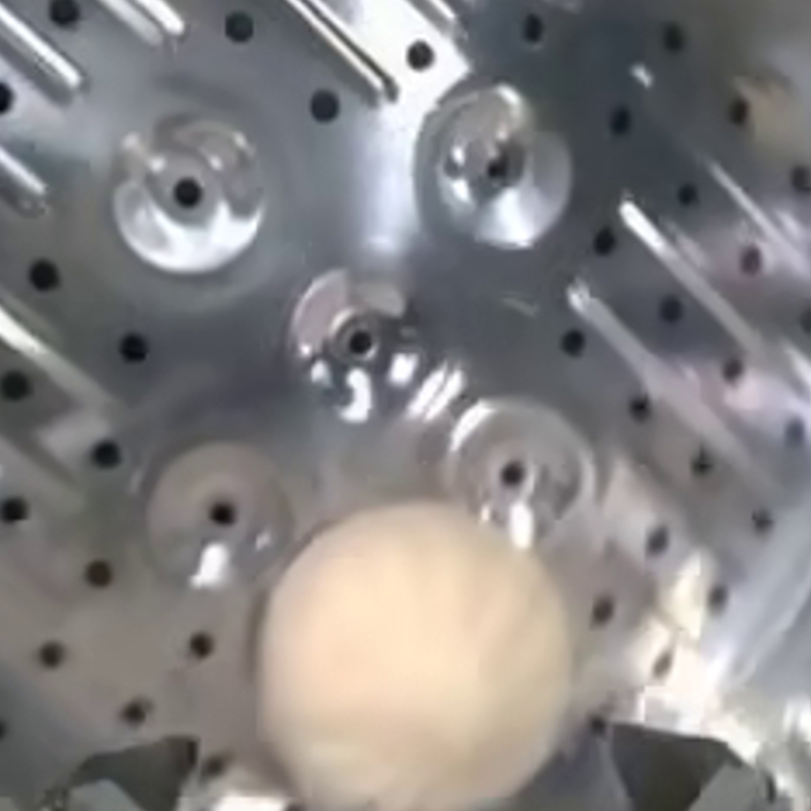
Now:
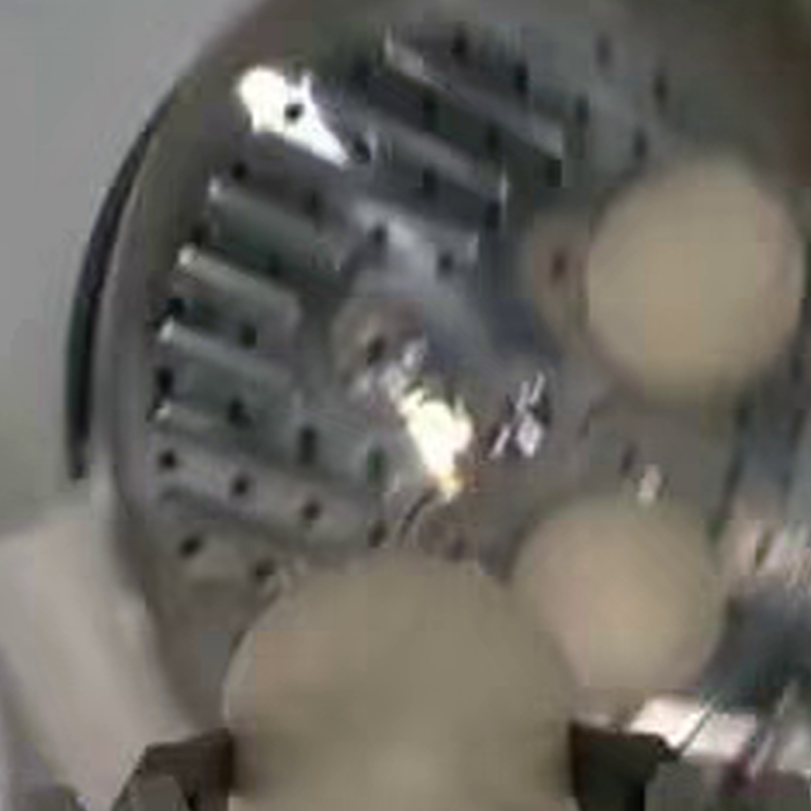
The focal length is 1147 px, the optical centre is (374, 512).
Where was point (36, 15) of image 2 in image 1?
out of view
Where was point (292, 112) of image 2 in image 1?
out of view
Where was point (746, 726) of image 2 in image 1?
out of view
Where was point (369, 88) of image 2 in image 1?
out of view
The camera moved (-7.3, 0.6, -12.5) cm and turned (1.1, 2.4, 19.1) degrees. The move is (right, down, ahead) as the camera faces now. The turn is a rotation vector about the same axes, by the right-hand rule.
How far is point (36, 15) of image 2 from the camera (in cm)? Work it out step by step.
Match in image 1: out of view, so can't triangulate
Depth by eye ~ 47.0 cm
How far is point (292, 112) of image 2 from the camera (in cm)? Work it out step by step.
Match in image 1: out of view, so can't triangulate
Depth by eye ~ 35.7 cm
